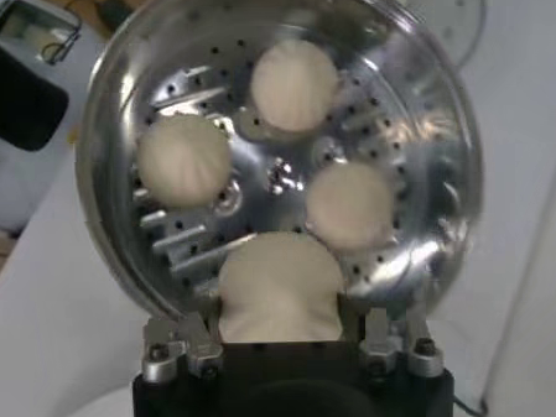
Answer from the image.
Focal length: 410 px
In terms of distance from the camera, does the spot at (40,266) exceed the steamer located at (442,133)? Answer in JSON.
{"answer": true}
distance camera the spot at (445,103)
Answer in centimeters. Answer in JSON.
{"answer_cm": 33.3}
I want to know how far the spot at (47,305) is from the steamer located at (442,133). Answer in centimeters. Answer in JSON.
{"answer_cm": 44.4}
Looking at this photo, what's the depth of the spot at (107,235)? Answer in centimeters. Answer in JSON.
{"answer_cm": 27.3}
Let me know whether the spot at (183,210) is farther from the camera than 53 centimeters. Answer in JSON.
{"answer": false}
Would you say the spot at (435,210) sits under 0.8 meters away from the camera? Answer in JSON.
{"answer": true}
